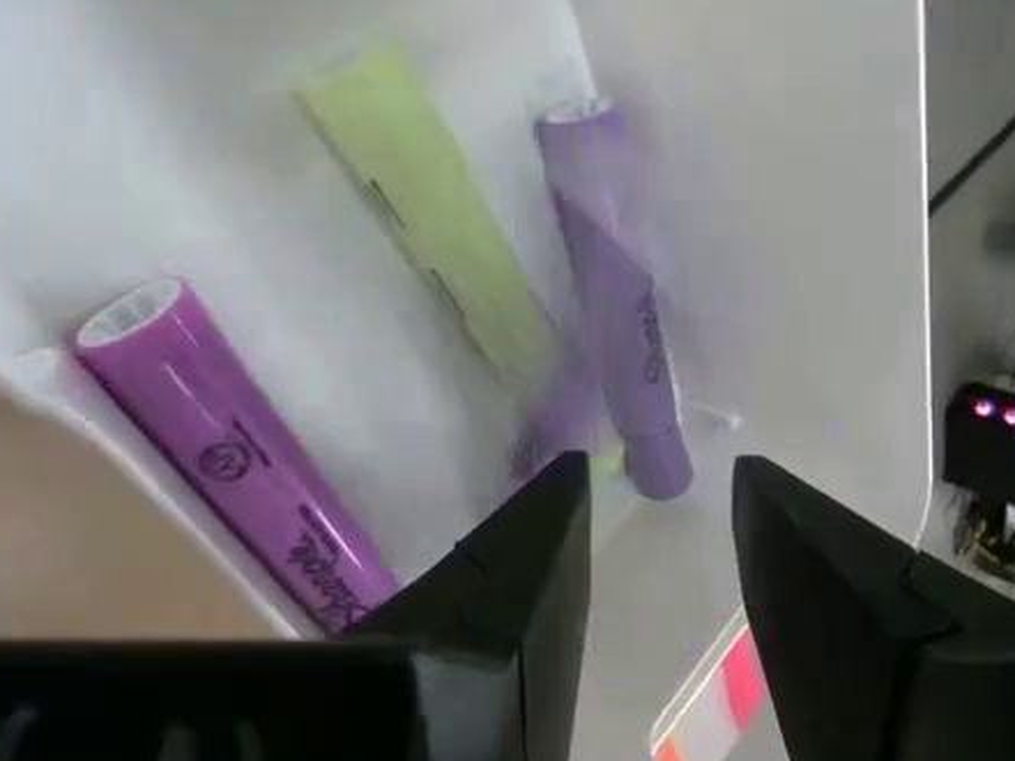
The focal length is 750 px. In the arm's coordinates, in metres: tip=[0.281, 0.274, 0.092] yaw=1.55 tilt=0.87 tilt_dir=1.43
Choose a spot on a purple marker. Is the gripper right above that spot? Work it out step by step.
Purple marker: pixel (583, 127)
Spot straight below the gripper: (366, 352)
Offset right in the image ≈ 0.048 m
Offset up in the image ≈ 0.042 m
Image right, in the arm's axes = (cos(yaw), sin(yaw)) = (cos(1.55), sin(1.55)) = (0.021, 1.000)
Image up, in the arm's axes = (-sin(yaw), cos(yaw)) = (-1.000, 0.021)
Move = offset right × image right + offset up × image up = 0.048 × (0.021, 1.000) + 0.042 × (-1.000, 0.021) = (-0.041, 0.049) m
Target = tip + move = (0.281, 0.274) + (-0.041, 0.049) = (0.240, 0.323) m
Distance to move = √((-0.041)² + 0.049²) = 0.064 m
Lined up (within 0.02 m)? 0.064 ≥ 0.02, so no
